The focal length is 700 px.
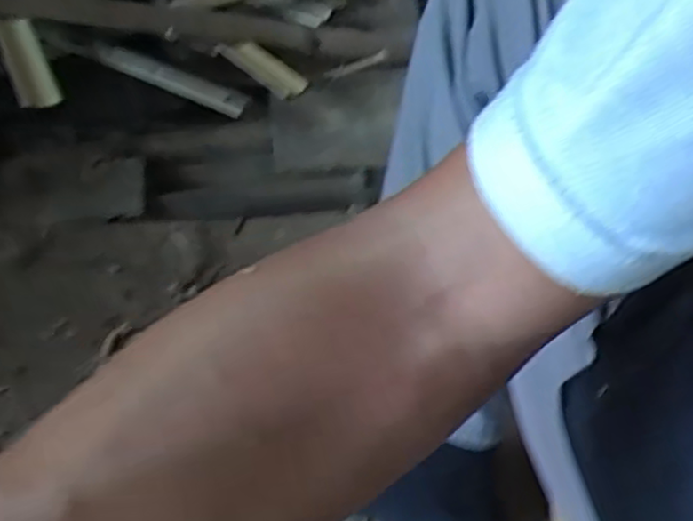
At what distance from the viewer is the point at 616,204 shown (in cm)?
15.7

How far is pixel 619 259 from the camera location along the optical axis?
164 millimetres

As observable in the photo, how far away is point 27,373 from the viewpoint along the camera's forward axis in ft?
2.18

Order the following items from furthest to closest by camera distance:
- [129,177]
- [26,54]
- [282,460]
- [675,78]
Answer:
1. [129,177]
2. [26,54]
3. [282,460]
4. [675,78]

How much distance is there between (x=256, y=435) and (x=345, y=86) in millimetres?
885

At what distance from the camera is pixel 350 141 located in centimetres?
88.0

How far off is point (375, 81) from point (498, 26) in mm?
607

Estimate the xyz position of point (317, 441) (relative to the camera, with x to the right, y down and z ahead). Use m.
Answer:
(-0.007, 0.044, 0.171)

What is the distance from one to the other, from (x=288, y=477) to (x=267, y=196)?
69.8cm

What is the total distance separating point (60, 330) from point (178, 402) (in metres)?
0.58

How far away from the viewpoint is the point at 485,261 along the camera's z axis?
0.17 m

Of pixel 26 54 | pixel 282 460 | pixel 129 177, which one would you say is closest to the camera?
pixel 282 460

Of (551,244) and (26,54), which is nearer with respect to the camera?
(551,244)

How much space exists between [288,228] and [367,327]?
663 mm

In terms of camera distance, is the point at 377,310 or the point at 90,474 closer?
the point at 90,474

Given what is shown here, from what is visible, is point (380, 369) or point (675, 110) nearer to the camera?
point (675, 110)

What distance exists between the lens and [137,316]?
0.70 m

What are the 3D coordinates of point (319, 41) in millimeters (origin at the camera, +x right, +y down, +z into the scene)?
(-39, -318, 1016)

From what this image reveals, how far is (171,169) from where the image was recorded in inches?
37.56

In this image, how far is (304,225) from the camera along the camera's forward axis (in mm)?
842

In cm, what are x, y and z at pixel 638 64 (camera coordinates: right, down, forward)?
(6.3, -4.2, 15.0)

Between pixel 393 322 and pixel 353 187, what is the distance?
0.72 meters

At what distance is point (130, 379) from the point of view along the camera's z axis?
0.16 meters
